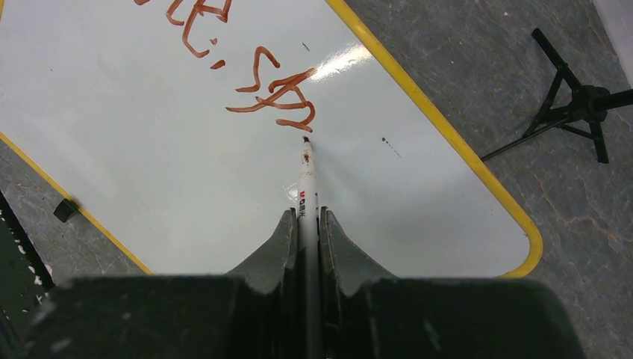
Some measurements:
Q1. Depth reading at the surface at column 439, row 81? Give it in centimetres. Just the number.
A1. 37.5

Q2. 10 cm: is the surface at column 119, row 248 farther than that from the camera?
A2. Yes

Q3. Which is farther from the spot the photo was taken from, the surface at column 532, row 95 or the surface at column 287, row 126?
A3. surface at column 532, row 95

